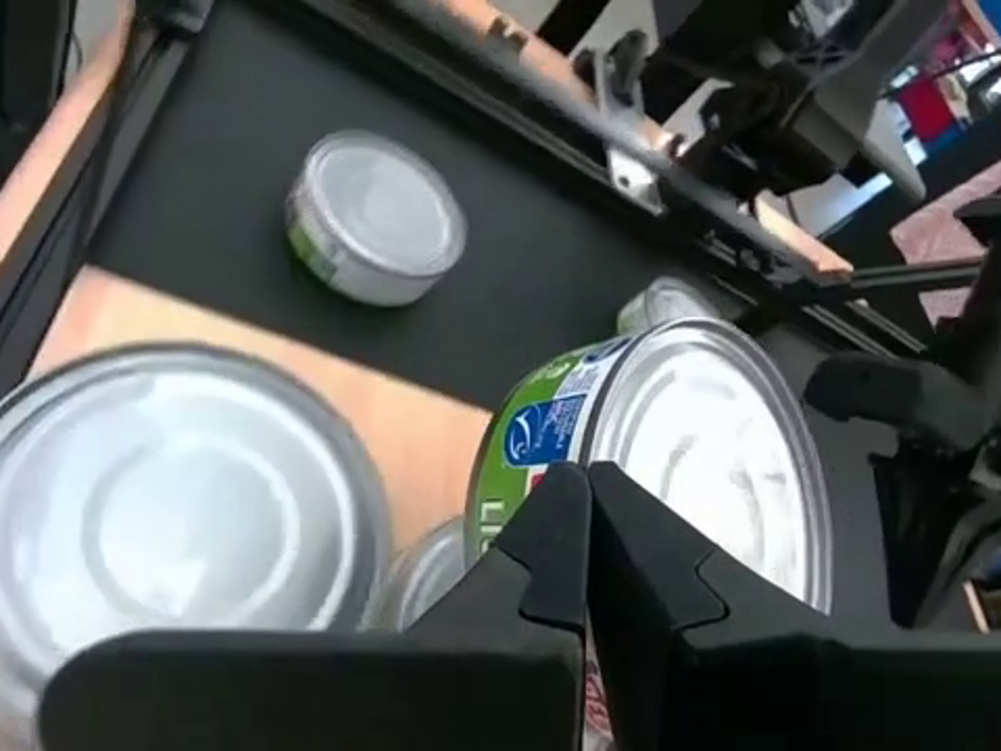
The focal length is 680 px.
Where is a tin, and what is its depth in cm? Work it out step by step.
Location: (378, 228)
Endpoints: (299, 179), (454, 266)
Apparent span = √((454 − 299)² + (266 − 179)²) = 178 px
Physical span ≈ 8.2 cm
Depth = focal length × physical span ÷ apparent span = 680 × 8.2 ÷ 178 = 31.3 cm
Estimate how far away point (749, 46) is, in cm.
81.7
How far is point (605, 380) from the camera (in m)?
0.12
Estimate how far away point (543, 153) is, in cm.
48.4
